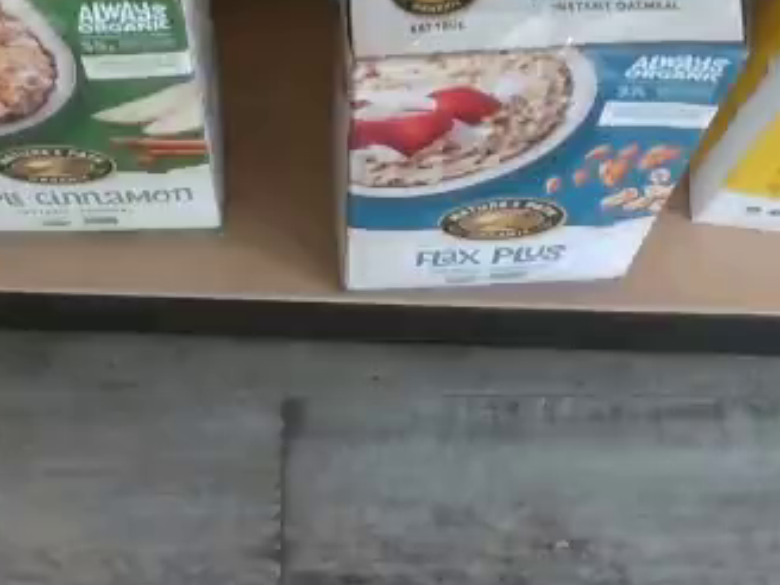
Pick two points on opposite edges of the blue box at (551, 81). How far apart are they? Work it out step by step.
Physical size ≈ 12.6 cm
Endpoints: (340, 91), (735, 74)
Apparent size = √((735 - 340)² + (91 - 74)²) = 395 px
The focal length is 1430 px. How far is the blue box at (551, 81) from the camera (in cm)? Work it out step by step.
Depth = focal length × physical size / apparent size = 1430 × 12.6 / 395 = 45.6 cm
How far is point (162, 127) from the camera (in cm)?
54.6
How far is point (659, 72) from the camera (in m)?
0.463
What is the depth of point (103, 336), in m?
0.732
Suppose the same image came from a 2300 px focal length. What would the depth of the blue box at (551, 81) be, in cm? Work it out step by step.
Depth = focal length × physical size / apparent size = 2300 × 12.6 / 395 = 73.4 cm
